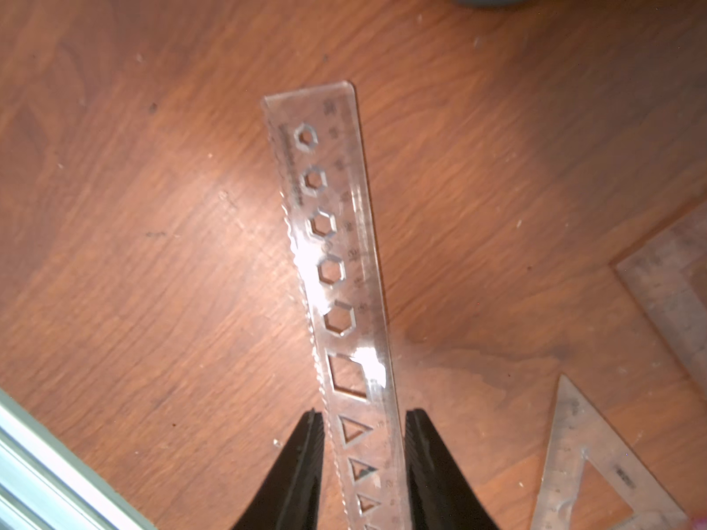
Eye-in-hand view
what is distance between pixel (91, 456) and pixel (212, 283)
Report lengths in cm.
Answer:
They're about 10.9 cm apart.
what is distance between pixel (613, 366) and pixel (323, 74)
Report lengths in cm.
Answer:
They're about 14.8 cm apart.
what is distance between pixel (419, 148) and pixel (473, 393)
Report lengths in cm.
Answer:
They're about 9.3 cm apart.
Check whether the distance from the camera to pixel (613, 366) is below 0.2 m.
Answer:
yes
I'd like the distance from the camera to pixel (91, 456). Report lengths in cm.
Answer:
Close to 15.0 cm.
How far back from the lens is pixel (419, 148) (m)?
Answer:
0.100 m from the camera.
